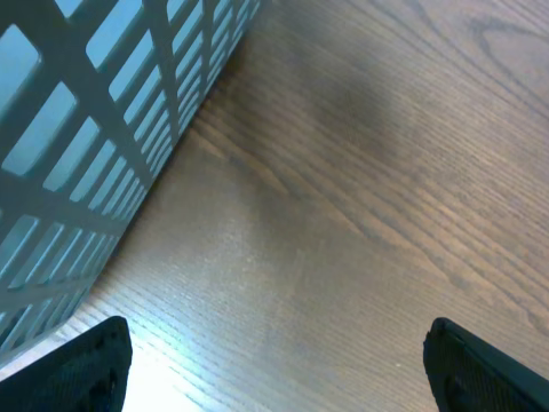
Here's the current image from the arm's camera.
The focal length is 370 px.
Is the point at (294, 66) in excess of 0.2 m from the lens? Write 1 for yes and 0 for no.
1
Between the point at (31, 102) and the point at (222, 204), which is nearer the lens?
the point at (31, 102)
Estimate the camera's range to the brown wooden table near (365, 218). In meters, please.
approx. 0.326 m
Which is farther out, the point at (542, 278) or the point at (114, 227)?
the point at (542, 278)
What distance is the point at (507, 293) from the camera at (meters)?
approx. 0.330 m
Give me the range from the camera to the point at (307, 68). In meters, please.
approx. 0.345 m
